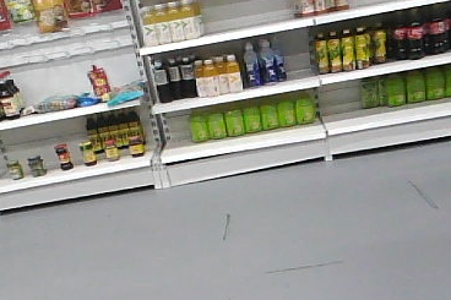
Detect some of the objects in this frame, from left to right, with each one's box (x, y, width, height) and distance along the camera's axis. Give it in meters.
white store shelf: [140, 18, 174, 37]; 3.072 m
white store shelf: [152, 71, 168, 43]; 3.184 m
white store shelf: [162, 122, 164, 42]; 3.348 m
green jar: [190, 115, 21, 28]; 3.357 m
green jar: [207, 113, 21, 27]; 3.367 m
green jar: [224, 109, 21, 28]; 3.341 m
orange juice bottle: [224, 54, 20, 39]; 3.133 m
green jar: [243, 107, 20, 26]; 3.345 m
green jar: [260, 104, 19, 27]; 3.360 m
green jar: [277, 99, 20, 28]; 3.343 m
green bottle: [385, 75, 22, 32]; 3.352 m
green bottle: [406, 70, 20, 33]; 3.348 m

